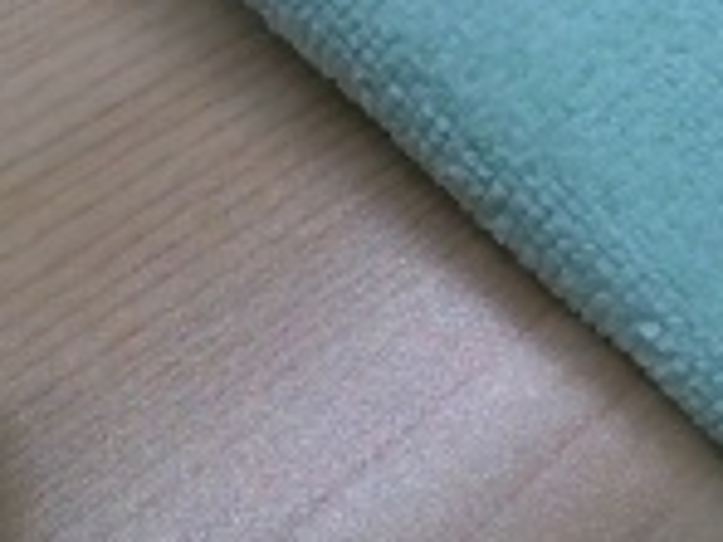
| the spot at pixel [476, 100] depth | 4.0 inches |
| the spot at pixel [144, 402] / the spot at pixel [388, 334] distance | 1.0 inches |
| range the spot at pixel [427, 422] to the spot at pixel [666, 319] | 1.0 inches |
| depth reading for the spot at pixel [388, 334] | 4.1 inches |
| measured depth of the spot at pixel [368, 407] | 4.0 inches |
